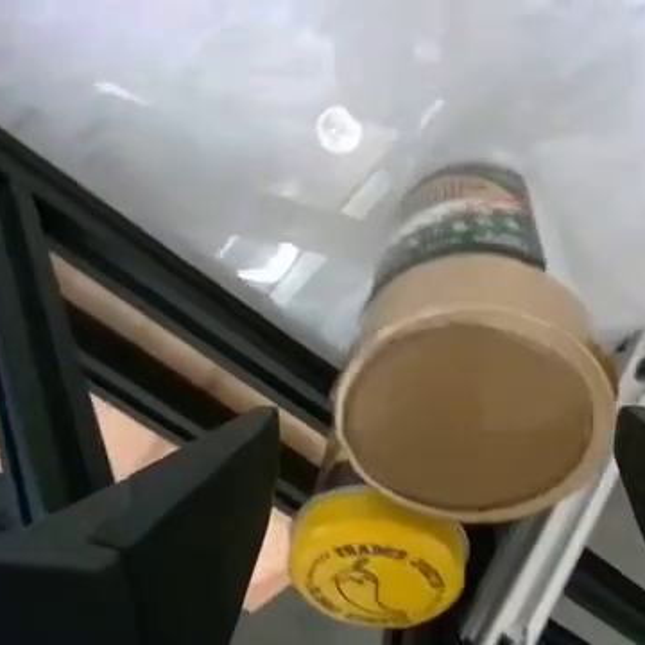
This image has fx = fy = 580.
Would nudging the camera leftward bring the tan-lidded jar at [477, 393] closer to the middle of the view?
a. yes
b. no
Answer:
b. no
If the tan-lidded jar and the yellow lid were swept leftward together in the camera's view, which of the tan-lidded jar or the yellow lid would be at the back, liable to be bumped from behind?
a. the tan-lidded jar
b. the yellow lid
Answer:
a. the tan-lidded jar
